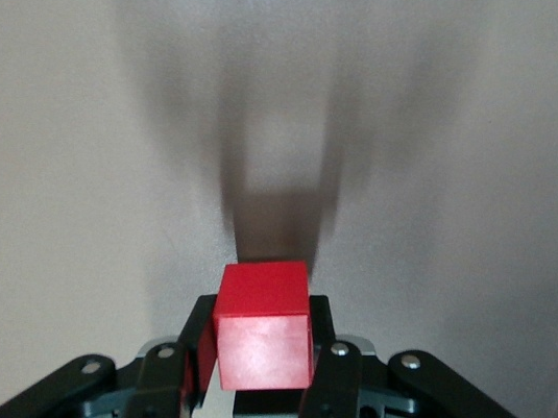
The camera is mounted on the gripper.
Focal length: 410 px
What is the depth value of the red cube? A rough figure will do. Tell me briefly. Estimated at 143 mm.
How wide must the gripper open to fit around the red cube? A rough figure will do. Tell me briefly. Roughly 33 mm.
